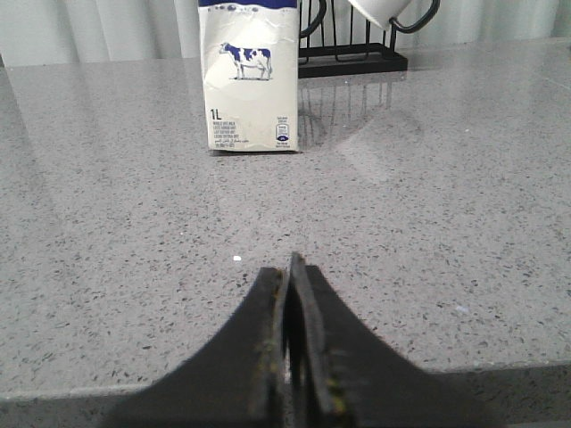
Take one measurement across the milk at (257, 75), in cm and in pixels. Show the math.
Real size ≈ 7.1 cm
Endpoints: (202, 75), (296, 75)
Size in the image = 296 - 202 = 94 px
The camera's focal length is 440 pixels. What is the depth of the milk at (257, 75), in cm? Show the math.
Distance = focal length × real size / size in the image = 440 × 7.1 / 94 = 33.2 cm
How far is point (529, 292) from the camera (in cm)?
20.5
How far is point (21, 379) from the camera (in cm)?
17.5
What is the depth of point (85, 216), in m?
0.286
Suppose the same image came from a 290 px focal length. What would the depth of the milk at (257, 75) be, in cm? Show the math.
Distance = focal length × real size / size in the image = 290 × 7.1 / 94 = 21.9 cm
